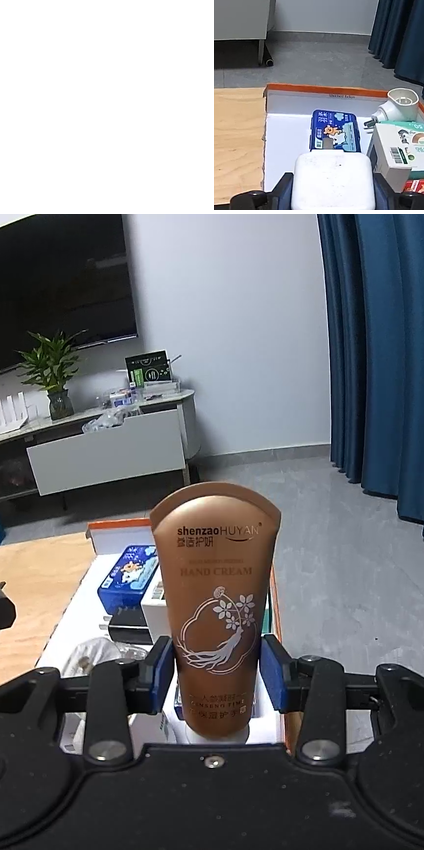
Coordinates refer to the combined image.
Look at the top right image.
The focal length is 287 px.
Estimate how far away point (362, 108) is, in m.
0.433
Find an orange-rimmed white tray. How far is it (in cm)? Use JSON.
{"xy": [284, 134], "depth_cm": 38.2}
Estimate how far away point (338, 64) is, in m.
1.623
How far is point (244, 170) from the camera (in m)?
0.317
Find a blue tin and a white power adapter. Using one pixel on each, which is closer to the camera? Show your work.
Blue tin: pixel (333, 131), depth ≈ 34.9 cm
White power adapter: pixel (332, 183), depth ≈ 13.3 cm
Compare the depths: 13.3 < 34.9
Closer to the camera: white power adapter
